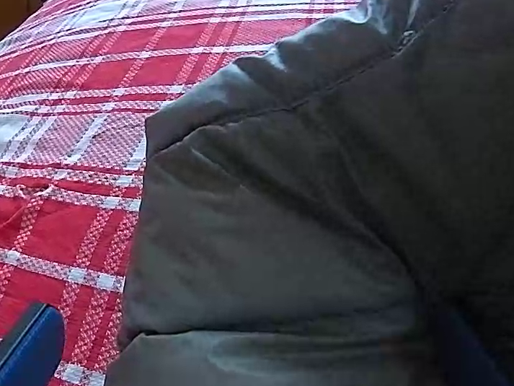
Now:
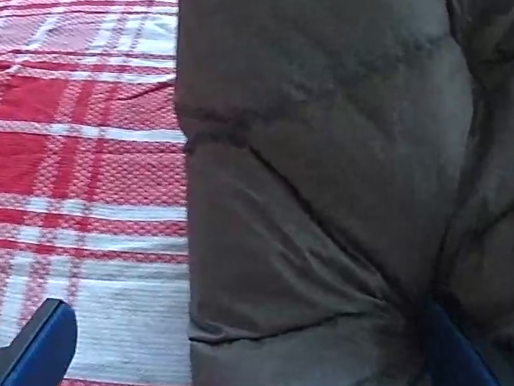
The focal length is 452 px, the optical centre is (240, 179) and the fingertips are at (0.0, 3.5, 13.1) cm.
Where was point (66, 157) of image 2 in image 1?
[77, 312]
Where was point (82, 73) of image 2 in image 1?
[113, 199]
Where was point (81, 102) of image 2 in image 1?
[105, 239]
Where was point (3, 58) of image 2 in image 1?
[42, 173]
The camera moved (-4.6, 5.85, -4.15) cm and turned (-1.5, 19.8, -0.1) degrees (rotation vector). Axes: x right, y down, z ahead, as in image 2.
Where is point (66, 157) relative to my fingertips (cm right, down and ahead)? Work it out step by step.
In image 1: (77, 312)
Lens distortion: noticeable, but triangulation still works here
Corrected for the turn = (77, 312) rotated by (1.5, -19.8, 0.1) degrees = (-132, 326)
Parallax in x = -132 - 66 = -198 px
Pixels from centre = -132 - 240 = -372 px
Depth = (focal length * move right - pixels from centre * move ahead) / parallax = (452 * (-4.6) - (-372) * (-4.15)) / (-198) = (-2079.2 - 1543.8) / (-198) = -3623 / (-198) = 18.3 cm
Right of the camera ≈ -7.4 cm
Down from the camera ≈ -0.9 cm
Offset = (right, down, depth) - fingertips = (-7.4, -0.9, 18.3) - (0.0, 3.5, 13.1) = (-7.4, -4.4, 5.2) cm
If I closed now, would that point be between the fingertips? no
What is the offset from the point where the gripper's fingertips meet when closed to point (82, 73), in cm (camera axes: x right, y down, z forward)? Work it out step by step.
In image 1: (113, 199)
Lens distortion: noticeable, but triangulation still works here
Corrected for the turn = (113, 199) rotated by (1.5, -19.8, 0.1) degrees = (-82, 189)
Parallax in x = -82 - 82 = -164 px
Pixels from centre = -82 - 240 = -322 px
Depth = (focal length * move right - pixels from centre * move ahead) / parallax = (452 * (-4.6) - (-322) * (-4.15)) / (-164) = (-2079.2 - 1336.3) / (-164) = -3415.5 / (-164) = 20.8 cm
Right of the camera ≈ -7.8 cm
Down from the camera ≈ -5.2 cm
Offset = (right, down, depth) - fingertips = (-7.8, -5.2, 20.8) - (0.0, 3.5, 13.1) = (-7.8, -8.7, 7.7) cm
If I closed now, would that point be between the fingertips? no
